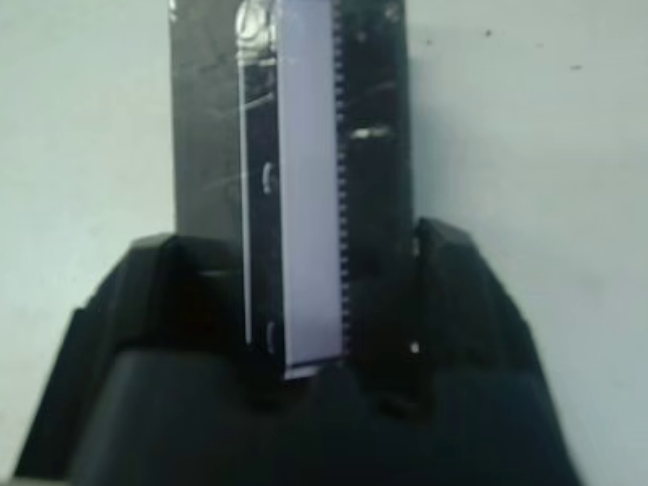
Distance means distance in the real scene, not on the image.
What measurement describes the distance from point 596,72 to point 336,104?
11.0cm

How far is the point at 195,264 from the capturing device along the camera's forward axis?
0.10 meters

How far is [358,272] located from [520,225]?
6.9 centimetres

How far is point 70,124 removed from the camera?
0.17m

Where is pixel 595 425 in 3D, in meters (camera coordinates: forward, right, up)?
(0.120, 0.067, -0.045)

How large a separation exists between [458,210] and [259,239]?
0.07 metres

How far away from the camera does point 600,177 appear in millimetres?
148

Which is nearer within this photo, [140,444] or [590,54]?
[140,444]

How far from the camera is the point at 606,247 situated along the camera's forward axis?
13.9 centimetres

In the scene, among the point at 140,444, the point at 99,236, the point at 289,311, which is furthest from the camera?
the point at 99,236

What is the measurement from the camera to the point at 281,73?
0.327 feet

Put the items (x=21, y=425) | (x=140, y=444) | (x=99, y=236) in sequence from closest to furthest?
(x=140, y=444) < (x=21, y=425) < (x=99, y=236)

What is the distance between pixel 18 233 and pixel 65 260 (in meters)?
0.02

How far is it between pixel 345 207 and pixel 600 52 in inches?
4.87

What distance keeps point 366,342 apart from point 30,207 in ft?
0.42

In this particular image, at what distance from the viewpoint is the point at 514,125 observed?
0.16 metres

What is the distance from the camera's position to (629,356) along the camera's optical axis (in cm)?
12.6

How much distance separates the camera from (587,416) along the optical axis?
0.12m

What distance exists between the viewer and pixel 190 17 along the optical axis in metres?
0.10

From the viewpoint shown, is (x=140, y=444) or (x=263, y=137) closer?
(x=140, y=444)

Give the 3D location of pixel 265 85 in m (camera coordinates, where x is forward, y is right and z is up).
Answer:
(0.100, -0.012, 0.032)

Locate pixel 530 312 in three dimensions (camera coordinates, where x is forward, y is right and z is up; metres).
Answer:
(0.132, 0.056, -0.019)

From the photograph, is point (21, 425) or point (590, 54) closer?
point (21, 425)
